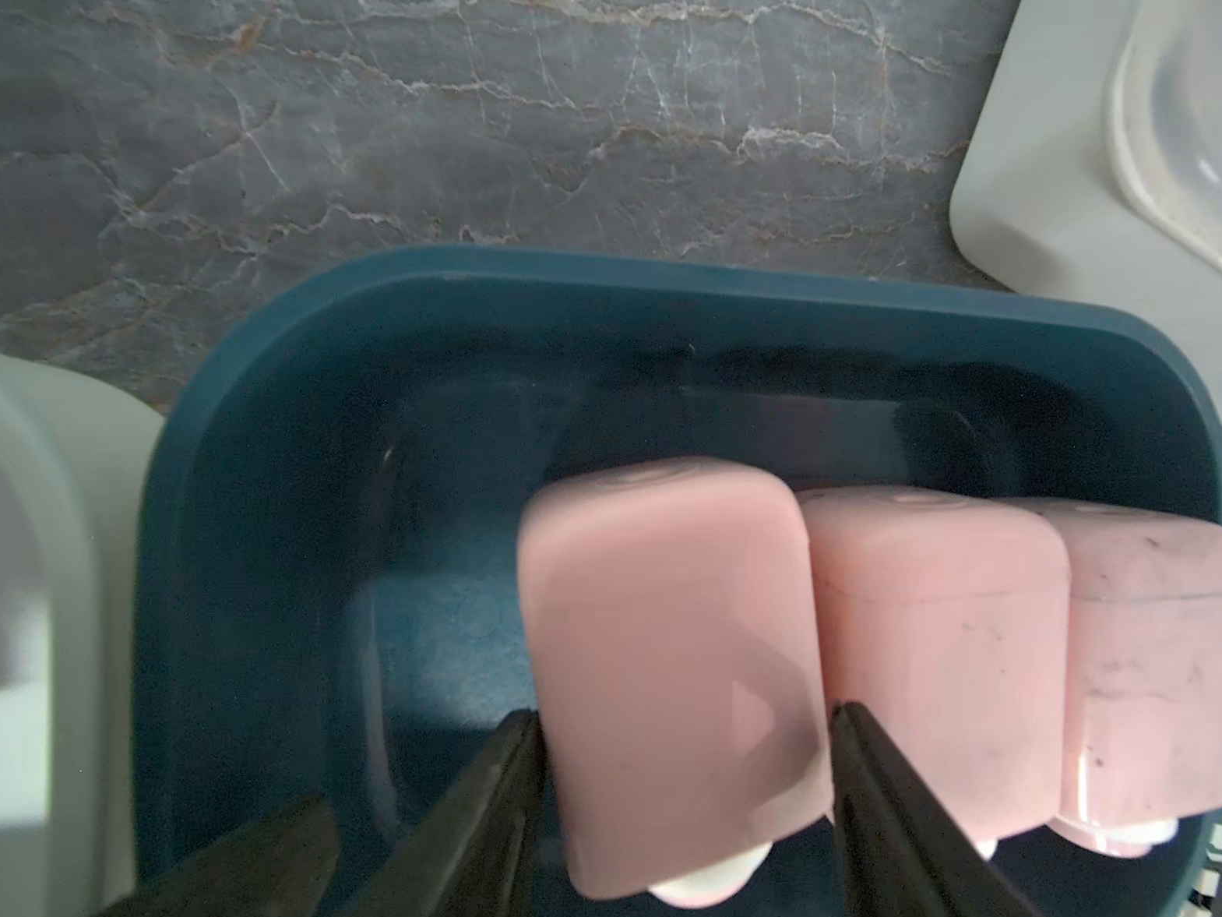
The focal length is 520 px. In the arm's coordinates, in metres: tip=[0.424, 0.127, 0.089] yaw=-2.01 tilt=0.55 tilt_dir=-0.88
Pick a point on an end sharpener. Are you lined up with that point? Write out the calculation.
End sharpener: pixel (660, 640)
Where the gripper would land: (686, 751)
Gap right in the image ≈ -0.007 m
Gap up in the image ≈ 0.021 m
Image right, in the arm's axes = (cos(yaw), sin(yaw)) = (cos(-2.01), sin(-2.01)) = (-0.425, -0.905)
Image up, in the arm's axes = (-sin(yaw), cos(yaw)) = (0.905, -0.425)
Move = gap right · image right + gap up · image up = -0.007 · (-0.425, -0.905) + 0.021 · (0.905, -0.425) = (0.022, -0.003) m
New position = tip + move = (0.424, 0.127) + (0.022, -0.003) = (0.446, 0.124) m
Length of the move = √(0.022² + (-0.003)²) = 0.022 m
Lined up (within 0.02 m)? 0.022 ≥ 0.02, so no
